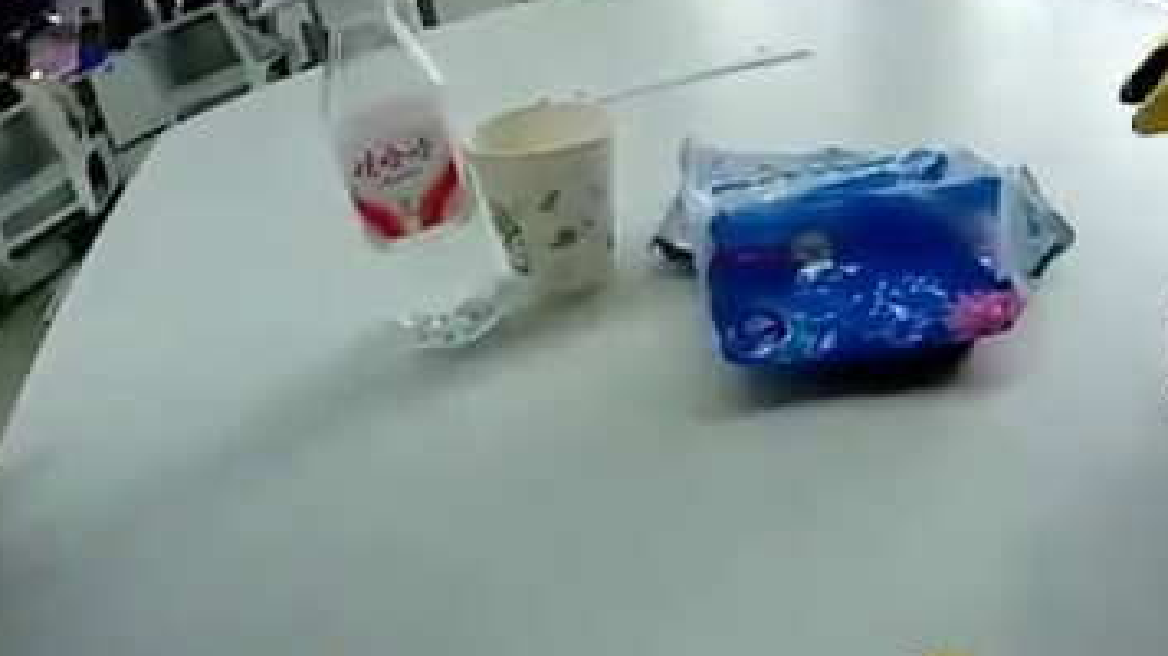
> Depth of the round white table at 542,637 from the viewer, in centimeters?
I'd say 20.4 centimeters.
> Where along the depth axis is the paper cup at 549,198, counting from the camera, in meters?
Roughly 0.298 meters.
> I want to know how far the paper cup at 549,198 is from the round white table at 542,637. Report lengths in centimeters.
Straight line: 18.5 centimeters.
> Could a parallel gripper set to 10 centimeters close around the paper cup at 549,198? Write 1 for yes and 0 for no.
1
